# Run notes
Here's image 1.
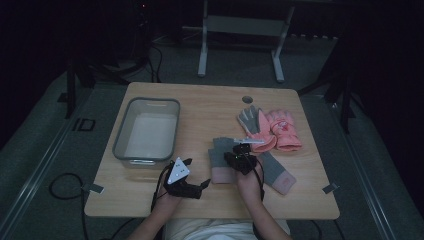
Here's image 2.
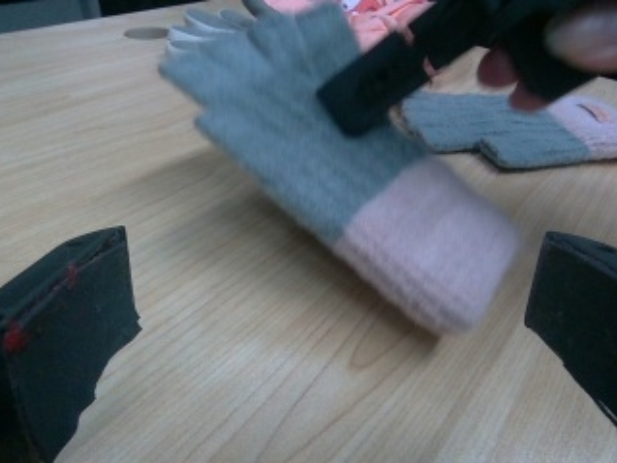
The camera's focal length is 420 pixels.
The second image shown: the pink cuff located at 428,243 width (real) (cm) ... 5.5
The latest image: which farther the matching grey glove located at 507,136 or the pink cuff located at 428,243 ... matching grey glove
